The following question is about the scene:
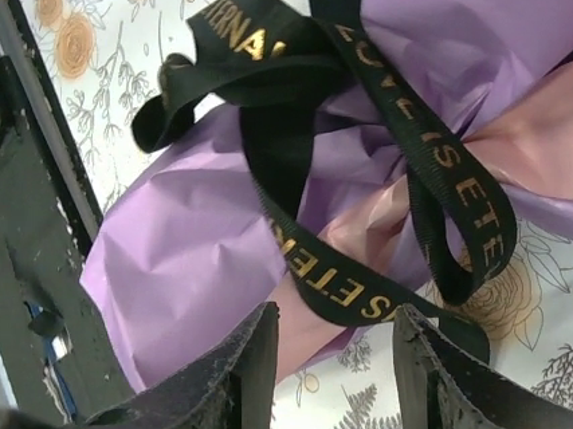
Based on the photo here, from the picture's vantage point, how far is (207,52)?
0.162m

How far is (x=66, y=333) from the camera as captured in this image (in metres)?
0.345

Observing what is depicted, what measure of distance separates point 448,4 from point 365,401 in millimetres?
166

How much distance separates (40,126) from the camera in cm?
37.2

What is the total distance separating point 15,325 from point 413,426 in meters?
0.345

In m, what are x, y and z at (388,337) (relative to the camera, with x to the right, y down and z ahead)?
(0.043, 0.051, 0.215)

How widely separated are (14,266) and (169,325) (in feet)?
0.789

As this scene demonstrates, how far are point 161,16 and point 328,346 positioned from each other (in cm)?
21.4

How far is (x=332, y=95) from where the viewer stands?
0.530ft

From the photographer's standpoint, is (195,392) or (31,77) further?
(31,77)

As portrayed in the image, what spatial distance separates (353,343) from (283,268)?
0.205 ft

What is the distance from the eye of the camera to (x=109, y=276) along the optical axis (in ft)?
0.617

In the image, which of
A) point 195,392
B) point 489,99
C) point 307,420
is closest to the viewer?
point 195,392

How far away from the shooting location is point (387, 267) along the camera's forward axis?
0.565ft

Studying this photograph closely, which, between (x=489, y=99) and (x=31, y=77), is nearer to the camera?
(x=489, y=99)

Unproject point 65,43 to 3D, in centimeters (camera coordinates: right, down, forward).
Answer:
(-13.9, -10.7, 35.6)

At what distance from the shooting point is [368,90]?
136mm

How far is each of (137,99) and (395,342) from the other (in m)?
0.233

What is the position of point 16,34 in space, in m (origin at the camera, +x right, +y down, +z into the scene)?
(-0.183, -0.123, 0.389)

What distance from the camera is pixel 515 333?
0.184 metres

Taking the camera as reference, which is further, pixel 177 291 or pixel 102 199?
pixel 102 199

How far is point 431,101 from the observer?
158 millimetres

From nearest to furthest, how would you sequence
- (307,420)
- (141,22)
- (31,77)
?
(307,420) → (141,22) → (31,77)
